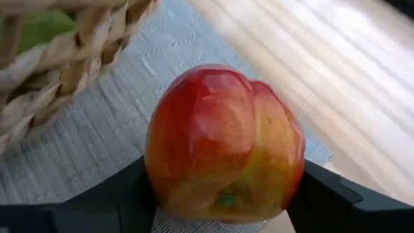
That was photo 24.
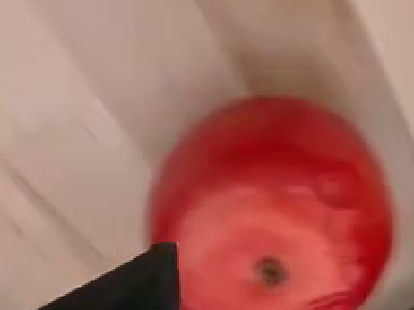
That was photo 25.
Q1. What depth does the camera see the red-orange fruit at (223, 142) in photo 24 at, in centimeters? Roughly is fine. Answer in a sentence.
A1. The picture puts the red-orange fruit at (223, 142) in photo 24 at a depth of 7 centimeters.

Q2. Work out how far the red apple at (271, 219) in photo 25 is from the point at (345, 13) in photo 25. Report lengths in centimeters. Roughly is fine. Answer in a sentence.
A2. The straight-line distance between the red apple at (271, 219) in photo 25 and the point at (345, 13) in photo 25 is 7 centimeters.

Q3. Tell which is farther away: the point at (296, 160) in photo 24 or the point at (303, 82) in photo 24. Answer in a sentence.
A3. Of the point at (296, 160) in photo 24 and the point at (303, 82) in photo 24, the camera is farther from the point at (303, 82) in photo 24.

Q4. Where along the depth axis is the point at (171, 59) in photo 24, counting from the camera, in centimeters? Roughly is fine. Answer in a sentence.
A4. Relative to the camera, the point at (171, 59) in photo 24 sits at a depth of 16 centimeters.

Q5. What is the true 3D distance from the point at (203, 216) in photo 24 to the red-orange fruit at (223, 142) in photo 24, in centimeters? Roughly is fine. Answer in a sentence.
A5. From the point at (203, 216) in photo 24 to the red-orange fruit at (223, 142) in photo 24 it is 3 centimeters.

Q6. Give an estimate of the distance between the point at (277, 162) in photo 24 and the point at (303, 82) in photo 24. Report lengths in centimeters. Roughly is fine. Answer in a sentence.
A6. A straight line from the point at (277, 162) in photo 24 to the point at (303, 82) in photo 24 would be 12 centimeters long.

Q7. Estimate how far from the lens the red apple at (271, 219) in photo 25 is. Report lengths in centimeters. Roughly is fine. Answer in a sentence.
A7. From the look of it, the red apple at (271, 219) in photo 25 is 17 centimeters from the camera.

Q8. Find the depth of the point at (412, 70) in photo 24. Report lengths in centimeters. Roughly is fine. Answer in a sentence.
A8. The estimated depth of the point at (412, 70) in photo 24 from the camera is 22 centimeters.

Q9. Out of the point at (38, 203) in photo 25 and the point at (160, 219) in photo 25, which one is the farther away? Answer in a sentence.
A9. Out of the point at (38, 203) in photo 25 and the point at (160, 219) in photo 25, the one further from the camera is the point at (38, 203) in photo 25.

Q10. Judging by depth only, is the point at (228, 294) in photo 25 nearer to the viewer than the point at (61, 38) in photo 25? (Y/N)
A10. Y

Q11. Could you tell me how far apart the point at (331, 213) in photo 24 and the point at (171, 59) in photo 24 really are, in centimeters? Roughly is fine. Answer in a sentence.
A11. Taking depth into account, the point at (331, 213) in photo 24 and the point at (171, 59) in photo 24 are 13 centimeters apart.

